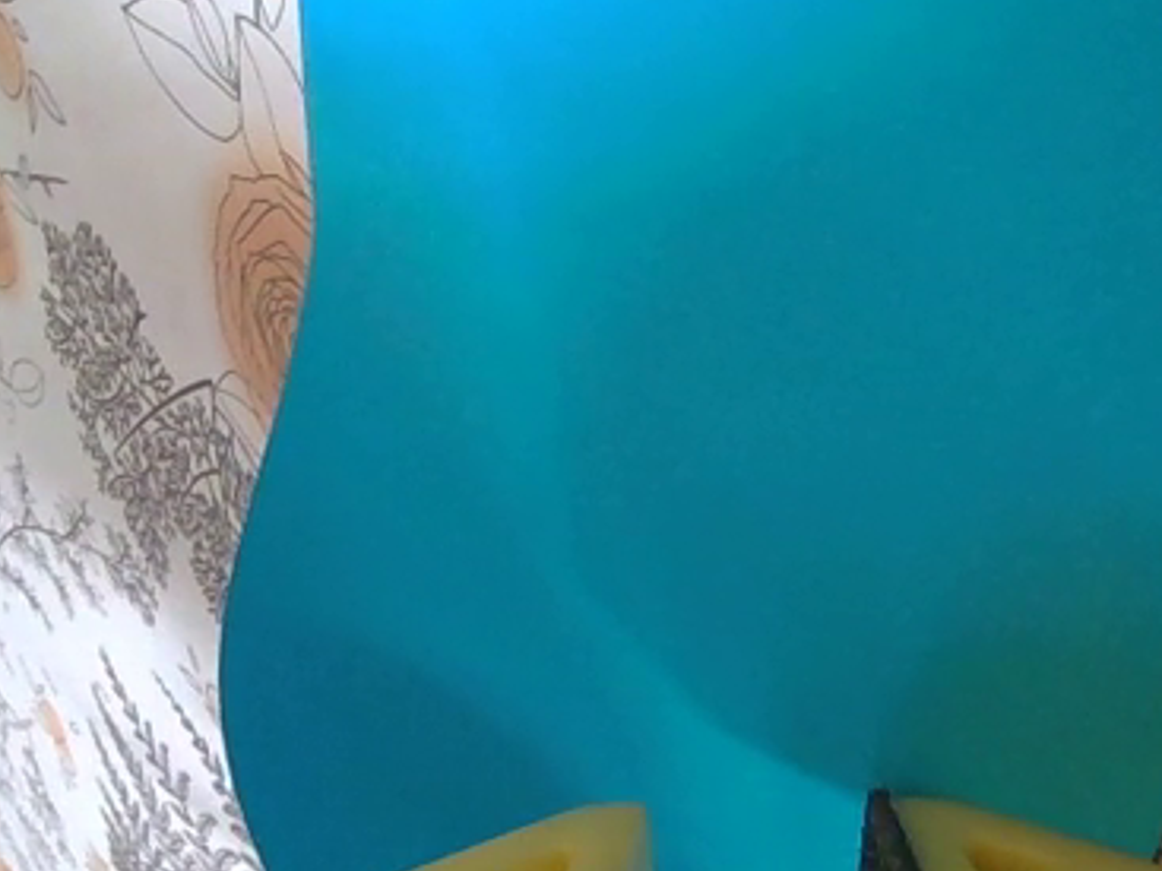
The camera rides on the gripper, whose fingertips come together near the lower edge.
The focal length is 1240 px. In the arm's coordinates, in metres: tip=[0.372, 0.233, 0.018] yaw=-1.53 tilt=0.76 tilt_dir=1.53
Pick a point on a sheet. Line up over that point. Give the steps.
Sheet: at (907, 163)
Spot straight below the gripper: (819, 816)
Gap right in the image ~ 0.007 m
Gap up in the image ~ 0.053 m
Image right, in the arm's axes = (cos(yaw), sin(yaw)) = (cos(-1.53), sin(-1.53)) = (0.041, -0.999)
Image up, in the arm's axes = (-sin(yaw), cos(yaw)) = (0.999, 0.041)
Move = gap right * image right + gap up * image up = 0.007 * (0.041, -0.999) + 0.053 * (0.999, 0.041) = (0.053, -0.005) m
Target = tip + move = (0.372, 0.233) + (0.053, -0.005) = (0.425, 0.228) m
Length of the move = sqrt(0.053**2 + (-0.005)**2) = 0.053 m
Already lined up (within 0.02 m)? 0.053 >= 0.02, so no
